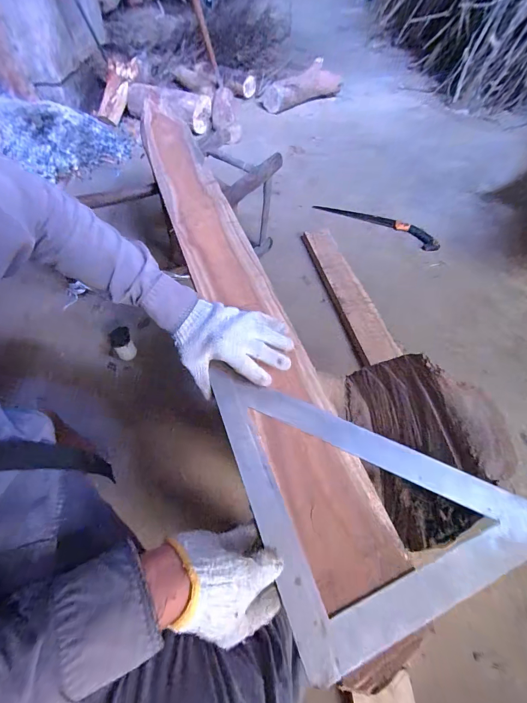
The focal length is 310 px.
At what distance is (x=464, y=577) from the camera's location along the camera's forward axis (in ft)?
1.20

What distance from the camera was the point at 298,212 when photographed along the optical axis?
1.34 m

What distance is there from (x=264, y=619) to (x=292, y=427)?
0.655 ft

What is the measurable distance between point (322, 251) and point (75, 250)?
0.96 m

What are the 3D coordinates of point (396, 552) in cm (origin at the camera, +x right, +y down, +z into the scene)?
(15.2, 22.7, 38.2)

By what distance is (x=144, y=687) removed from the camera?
0.848 ft

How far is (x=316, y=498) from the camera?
40.0cm

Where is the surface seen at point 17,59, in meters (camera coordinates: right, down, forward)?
(-1.332, -1.588, 1.484)

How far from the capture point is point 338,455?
16.81 inches

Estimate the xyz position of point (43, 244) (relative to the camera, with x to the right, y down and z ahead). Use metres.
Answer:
(-0.270, -0.134, 0.355)

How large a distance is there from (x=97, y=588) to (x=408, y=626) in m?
0.31

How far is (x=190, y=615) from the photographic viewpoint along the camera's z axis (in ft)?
0.88

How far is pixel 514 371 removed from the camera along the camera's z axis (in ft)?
3.16

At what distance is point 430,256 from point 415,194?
53.3 centimetres

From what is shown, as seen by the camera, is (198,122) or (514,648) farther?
(198,122)

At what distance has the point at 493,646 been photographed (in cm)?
65.6

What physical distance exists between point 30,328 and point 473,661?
1.40m

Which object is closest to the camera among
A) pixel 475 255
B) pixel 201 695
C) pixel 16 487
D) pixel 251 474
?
pixel 201 695

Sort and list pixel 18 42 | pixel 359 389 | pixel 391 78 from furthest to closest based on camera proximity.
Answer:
pixel 391 78 → pixel 18 42 → pixel 359 389

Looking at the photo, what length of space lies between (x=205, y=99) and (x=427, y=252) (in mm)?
1398

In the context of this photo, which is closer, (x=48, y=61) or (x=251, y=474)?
(x=251, y=474)

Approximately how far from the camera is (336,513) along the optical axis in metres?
0.39

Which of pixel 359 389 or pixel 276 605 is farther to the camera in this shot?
pixel 359 389
